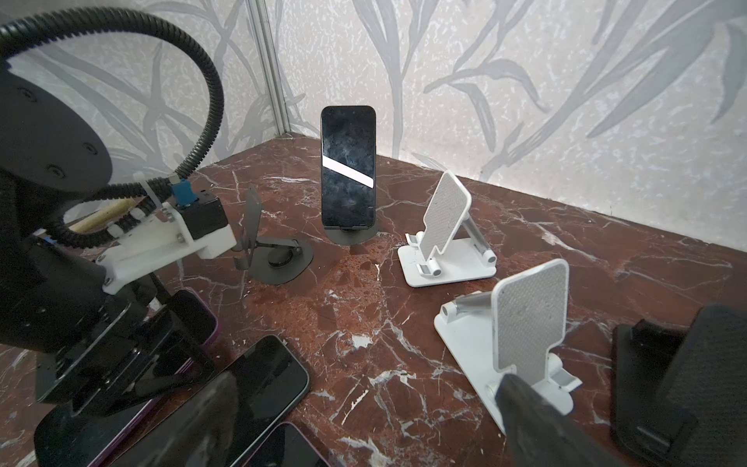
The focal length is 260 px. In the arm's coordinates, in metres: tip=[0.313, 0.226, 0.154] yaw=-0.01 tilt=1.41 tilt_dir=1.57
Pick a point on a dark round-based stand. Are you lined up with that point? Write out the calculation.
Dark round-based stand: at (346, 237)
Where the gripper would land if it went straight down: below the image
Offset right in the image ≈ -0.039 m
Offset up in the image ≈ 0.263 m
Image right, in the arm's axes = (cos(yaw), sin(yaw)) = (cos(-0.01), sin(-0.01)) = (1.000, -0.010)
Image up, in the arm's axes = (-sin(yaw), cos(yaw)) = (0.010, 1.000)
Move = offset right × image right + offset up × image up = -0.039 × (1.000, -0.010) + 0.263 × (0.010, 1.000) = (-0.036, 0.263) m
Target = tip + move = (0.313, 0.226) + (-0.036, 0.263) = (0.277, 0.489) m
Distance to move = √((-0.036)² + 0.263²) = 0.265 m
Lined up (within 0.02 m)? 0.265 ≥ 0.02, so no
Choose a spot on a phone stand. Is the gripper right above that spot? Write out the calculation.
Phone stand: at (432, 248)
Where the gripper would land if it went straight down: below the image
Offset right in the image ≈ 0.068 m
Offset up in the image ≈ 0.187 m
Image right, in the arm's axes = (cos(yaw), sin(yaw)) = (cos(-0.01), sin(-0.01)) = (1.000, -0.010)
Image up, in the arm's axes = (-sin(yaw), cos(yaw)) = (0.010, 1.000)
Move = offset right × image right + offset up × image up = 0.068 × (1.000, -0.010) + 0.187 × (0.010, 1.000) = (0.070, 0.186) m
Target = tip + move = (0.313, 0.226) + (0.070, 0.186) = (0.383, 0.412) m
Distance to move = √(0.070² + 0.186²) = 0.199 m
Lined up (within 0.02 m)? 0.199 ≥ 0.02, so no
